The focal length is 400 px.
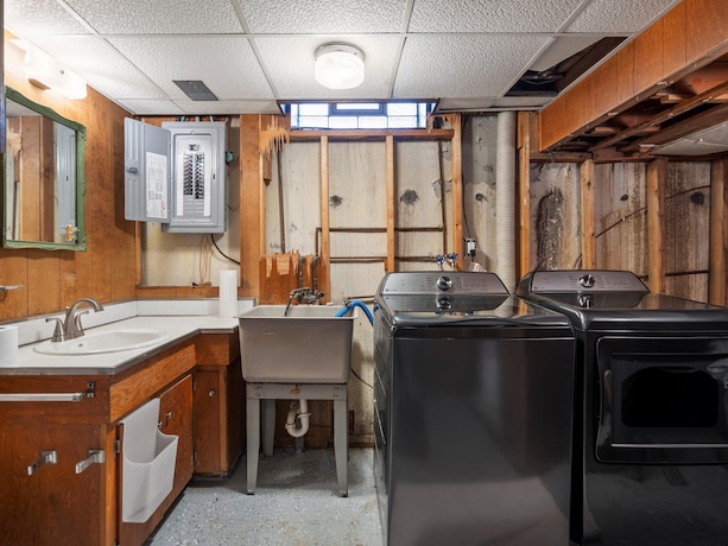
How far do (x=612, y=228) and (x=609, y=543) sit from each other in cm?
193

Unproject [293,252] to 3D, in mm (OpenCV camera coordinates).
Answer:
(-486, -144, 2775)

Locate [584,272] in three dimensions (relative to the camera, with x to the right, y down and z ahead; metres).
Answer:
(1.26, 0.00, 2.33)

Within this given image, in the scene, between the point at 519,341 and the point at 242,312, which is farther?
the point at 242,312

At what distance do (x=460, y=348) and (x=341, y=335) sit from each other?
2.44 feet

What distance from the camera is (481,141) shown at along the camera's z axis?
283cm

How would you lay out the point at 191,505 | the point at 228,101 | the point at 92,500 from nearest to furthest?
1. the point at 92,500
2. the point at 191,505
3. the point at 228,101

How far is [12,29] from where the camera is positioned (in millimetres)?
1740

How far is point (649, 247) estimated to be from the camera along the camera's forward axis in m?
2.76

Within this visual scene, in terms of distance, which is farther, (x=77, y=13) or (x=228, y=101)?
(x=228, y=101)

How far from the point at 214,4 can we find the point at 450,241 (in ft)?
6.28

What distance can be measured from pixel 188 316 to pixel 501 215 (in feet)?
7.31

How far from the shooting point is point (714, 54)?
1476mm

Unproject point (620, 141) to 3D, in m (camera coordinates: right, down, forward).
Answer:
(1.60, -0.82, 2.54)

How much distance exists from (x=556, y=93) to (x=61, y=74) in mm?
2718

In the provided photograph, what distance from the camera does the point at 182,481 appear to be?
2065mm

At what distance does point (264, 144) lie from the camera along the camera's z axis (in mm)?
2732

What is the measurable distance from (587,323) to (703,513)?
0.92m

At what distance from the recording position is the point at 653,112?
2164 millimetres

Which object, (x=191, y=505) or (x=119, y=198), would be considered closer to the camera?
(x=191, y=505)

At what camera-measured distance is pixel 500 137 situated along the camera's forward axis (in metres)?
2.71

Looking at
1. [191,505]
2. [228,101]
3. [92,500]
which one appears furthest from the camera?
[228,101]

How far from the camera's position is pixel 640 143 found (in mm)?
2485
